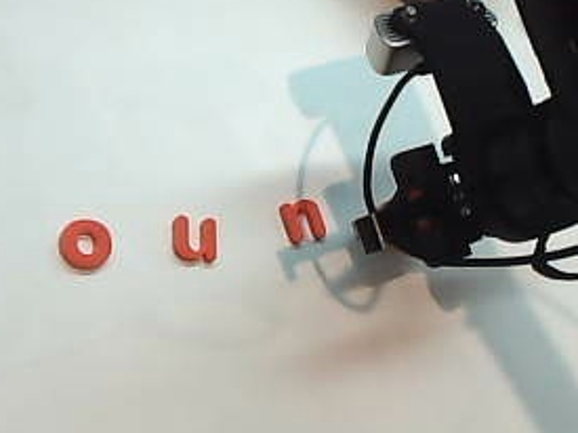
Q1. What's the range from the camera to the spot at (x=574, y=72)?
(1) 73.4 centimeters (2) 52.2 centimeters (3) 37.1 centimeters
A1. 3

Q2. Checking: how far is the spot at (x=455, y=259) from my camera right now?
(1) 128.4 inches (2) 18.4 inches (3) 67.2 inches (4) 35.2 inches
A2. 2

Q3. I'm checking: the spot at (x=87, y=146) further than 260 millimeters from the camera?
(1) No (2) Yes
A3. 2

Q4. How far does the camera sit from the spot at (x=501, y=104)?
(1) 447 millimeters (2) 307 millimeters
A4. 1

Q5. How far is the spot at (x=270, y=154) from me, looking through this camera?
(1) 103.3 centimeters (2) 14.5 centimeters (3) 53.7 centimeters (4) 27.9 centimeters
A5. 3

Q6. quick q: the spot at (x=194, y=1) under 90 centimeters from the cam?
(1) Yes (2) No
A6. 1

